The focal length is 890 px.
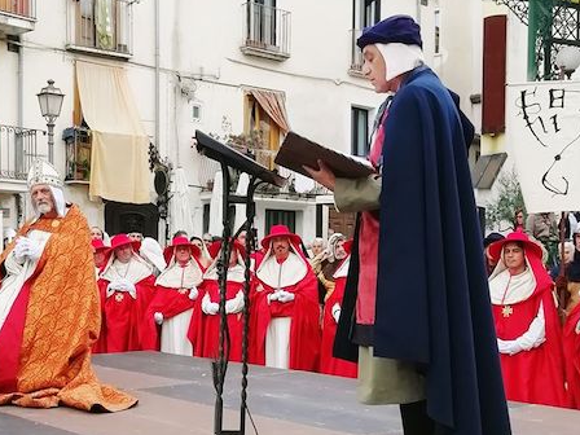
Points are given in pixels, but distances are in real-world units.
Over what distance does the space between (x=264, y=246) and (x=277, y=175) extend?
514 centimetres

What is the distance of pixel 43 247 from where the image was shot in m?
5.68

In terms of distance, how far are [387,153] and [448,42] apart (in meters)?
20.8

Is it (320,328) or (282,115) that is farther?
(282,115)

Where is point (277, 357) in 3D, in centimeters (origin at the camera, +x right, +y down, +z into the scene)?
(-11, 130, 823)

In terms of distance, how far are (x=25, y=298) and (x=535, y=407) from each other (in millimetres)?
3233

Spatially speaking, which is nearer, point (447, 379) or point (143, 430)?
point (447, 379)

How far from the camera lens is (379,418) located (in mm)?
4958

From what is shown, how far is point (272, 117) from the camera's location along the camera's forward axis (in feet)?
64.6

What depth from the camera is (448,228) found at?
3162mm

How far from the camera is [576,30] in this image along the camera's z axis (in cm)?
1293

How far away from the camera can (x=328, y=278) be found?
8.91 m

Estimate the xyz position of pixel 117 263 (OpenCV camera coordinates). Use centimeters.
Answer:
(-180, 48, 920)

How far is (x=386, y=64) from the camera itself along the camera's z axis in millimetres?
3400

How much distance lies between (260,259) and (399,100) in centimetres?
578

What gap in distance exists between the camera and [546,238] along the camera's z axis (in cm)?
1126

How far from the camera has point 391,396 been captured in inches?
125

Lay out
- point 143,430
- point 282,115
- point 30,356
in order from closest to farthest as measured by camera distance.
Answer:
point 143,430, point 30,356, point 282,115

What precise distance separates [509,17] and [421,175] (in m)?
19.7

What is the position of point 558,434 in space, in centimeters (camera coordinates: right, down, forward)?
(138, 112, 464)

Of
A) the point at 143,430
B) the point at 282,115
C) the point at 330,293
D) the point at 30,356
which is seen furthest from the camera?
the point at 282,115

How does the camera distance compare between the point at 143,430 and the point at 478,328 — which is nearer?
the point at 478,328

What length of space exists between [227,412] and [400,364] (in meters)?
2.26
